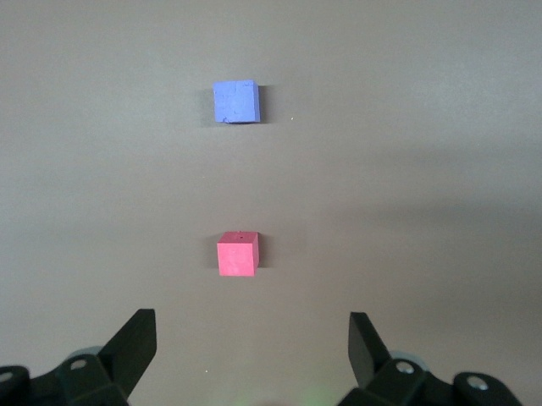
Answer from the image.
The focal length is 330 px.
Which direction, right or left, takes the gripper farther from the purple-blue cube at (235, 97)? right
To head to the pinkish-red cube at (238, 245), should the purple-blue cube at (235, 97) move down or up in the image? down
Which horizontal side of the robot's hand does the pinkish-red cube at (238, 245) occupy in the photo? left
